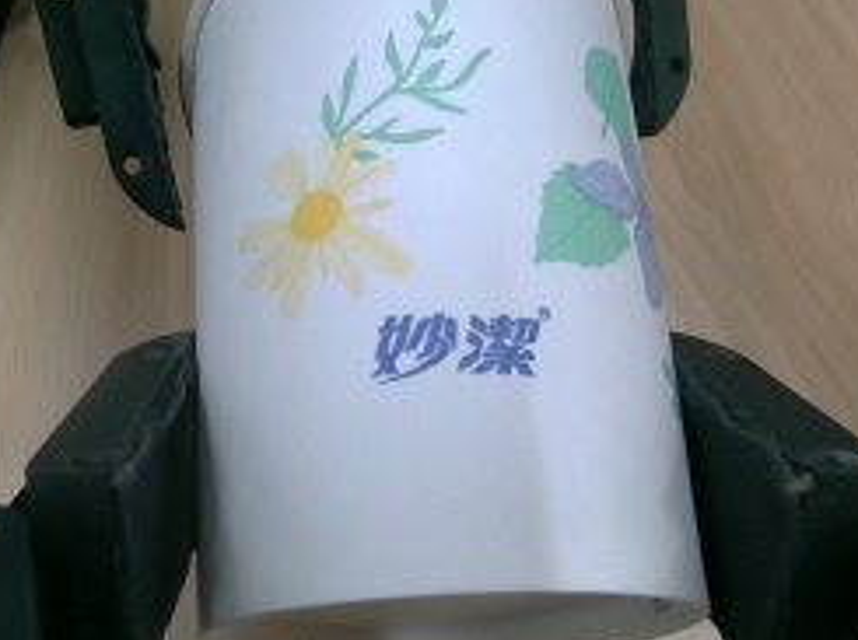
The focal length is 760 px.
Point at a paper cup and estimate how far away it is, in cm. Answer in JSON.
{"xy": [450, 519], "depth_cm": 6.8}
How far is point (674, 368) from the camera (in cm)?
8.6
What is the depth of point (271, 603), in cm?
7.2
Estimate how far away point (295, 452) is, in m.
0.074
